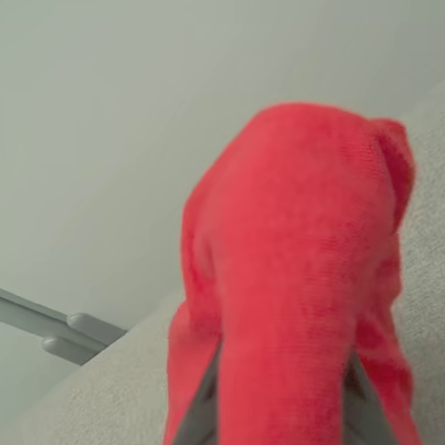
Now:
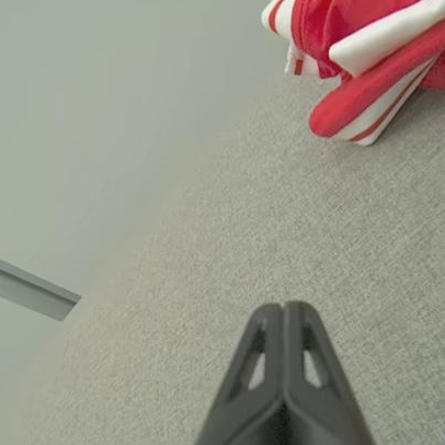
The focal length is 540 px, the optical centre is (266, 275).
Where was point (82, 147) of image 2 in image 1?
[68, 182]
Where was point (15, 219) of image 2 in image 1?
out of view
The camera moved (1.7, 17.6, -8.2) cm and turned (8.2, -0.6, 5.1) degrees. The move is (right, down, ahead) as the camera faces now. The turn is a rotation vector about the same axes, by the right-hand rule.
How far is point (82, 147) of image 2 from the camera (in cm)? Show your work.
In image 1: (68, 182)
Lens distortion: small
Corrected for the turn = (68, 182) rotated by (-8.2, 0.6, -5.1) degrees = (73, 278)
Disparity in y = 278 - 147 = 131 px
Pixels from centre = 278 - 275 = 3 px
Depth = (focal length × move down - pixels from centre × move ahead) / disparity = (540 × 17.6 - 3 × (-8.2)) / 131 = (9504 - (-24.6)) / 131 = 9528.6 / 131 = 72.7 cm
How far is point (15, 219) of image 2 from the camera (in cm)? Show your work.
In image 1: out of view, so can't triangulate
Estimated depth ≈ 79.4 cm
